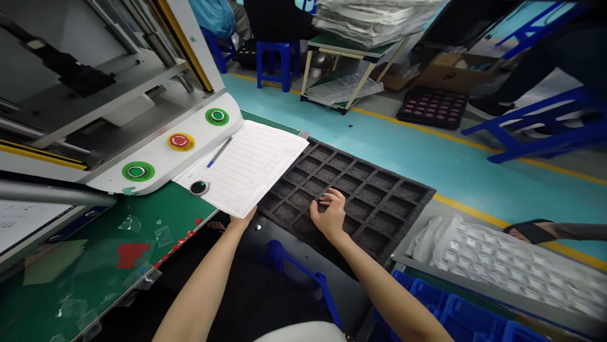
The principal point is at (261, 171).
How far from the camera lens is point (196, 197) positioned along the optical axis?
0.354m

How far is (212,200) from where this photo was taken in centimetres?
34.5

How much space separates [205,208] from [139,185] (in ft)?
0.533

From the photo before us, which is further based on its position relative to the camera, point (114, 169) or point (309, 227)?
point (309, 227)

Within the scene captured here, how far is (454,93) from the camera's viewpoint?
3.340ft

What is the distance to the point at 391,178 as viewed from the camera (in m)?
0.446

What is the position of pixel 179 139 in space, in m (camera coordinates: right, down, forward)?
(-0.183, -0.094, 0.339)

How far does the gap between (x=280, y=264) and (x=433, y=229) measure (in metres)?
0.874

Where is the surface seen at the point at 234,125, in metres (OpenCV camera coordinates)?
(-0.072, -0.167, 0.414)

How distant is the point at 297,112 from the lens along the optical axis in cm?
125.5

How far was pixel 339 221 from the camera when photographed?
1.114 feet

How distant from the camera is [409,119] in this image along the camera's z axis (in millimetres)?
1112

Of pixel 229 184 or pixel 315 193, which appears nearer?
pixel 229 184

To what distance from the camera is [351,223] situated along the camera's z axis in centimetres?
40.7

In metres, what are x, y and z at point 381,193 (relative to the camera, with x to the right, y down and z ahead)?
(0.347, 0.084, 0.439)

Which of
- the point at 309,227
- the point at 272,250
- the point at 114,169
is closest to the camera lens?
the point at 114,169

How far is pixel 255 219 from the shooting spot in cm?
96.3

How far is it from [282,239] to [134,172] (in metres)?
0.891

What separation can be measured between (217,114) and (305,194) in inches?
14.87

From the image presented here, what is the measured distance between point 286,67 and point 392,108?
0.940 metres

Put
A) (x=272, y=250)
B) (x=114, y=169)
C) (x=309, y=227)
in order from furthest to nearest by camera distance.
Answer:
(x=272, y=250) → (x=309, y=227) → (x=114, y=169)

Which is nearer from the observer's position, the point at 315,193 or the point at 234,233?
the point at 234,233

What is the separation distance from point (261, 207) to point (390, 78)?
5.196ft
